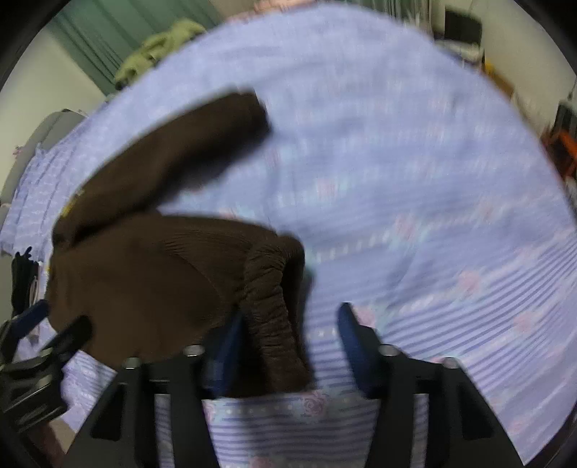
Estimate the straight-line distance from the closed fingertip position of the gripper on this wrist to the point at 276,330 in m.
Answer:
0.02

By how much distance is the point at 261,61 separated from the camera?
28.5 cm

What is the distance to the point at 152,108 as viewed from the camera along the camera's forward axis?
324 millimetres

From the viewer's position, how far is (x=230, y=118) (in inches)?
7.21

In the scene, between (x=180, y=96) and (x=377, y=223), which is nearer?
(x=377, y=223)

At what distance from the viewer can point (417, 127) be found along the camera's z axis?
0.17 m

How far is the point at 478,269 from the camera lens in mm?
122

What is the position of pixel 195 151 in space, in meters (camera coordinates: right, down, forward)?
(-0.092, -0.091, 0.183)

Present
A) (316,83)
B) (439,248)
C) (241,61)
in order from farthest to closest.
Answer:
(241,61)
(316,83)
(439,248)

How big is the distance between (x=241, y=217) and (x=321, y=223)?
0.215ft

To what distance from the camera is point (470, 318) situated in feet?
0.37

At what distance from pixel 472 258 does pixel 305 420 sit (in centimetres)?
16.7

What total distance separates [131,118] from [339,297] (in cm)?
56.2

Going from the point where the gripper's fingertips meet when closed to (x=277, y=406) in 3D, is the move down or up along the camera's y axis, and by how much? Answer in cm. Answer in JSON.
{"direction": "down", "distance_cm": 7.4}

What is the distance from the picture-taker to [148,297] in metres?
0.16

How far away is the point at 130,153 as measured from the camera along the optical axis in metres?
0.21

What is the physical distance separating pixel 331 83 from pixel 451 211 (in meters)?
0.21

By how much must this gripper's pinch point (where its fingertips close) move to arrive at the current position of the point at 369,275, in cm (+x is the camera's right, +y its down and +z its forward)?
(5.0, -1.8, 1.2)

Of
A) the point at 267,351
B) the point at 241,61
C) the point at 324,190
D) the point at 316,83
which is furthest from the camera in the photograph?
the point at 241,61

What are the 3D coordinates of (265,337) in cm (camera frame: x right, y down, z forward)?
(-1.4, 4.8, 11.1)

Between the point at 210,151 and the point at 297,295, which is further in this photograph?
the point at 210,151

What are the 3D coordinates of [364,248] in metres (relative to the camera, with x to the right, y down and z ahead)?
(0.050, 0.001, 0.147)

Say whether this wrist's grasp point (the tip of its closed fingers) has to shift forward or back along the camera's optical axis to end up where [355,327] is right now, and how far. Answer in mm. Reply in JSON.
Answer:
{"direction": "back", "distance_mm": 41}

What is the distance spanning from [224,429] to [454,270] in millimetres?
210

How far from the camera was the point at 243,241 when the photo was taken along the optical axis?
14.4 cm

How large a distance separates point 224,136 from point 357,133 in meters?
0.12

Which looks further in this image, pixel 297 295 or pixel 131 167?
pixel 131 167
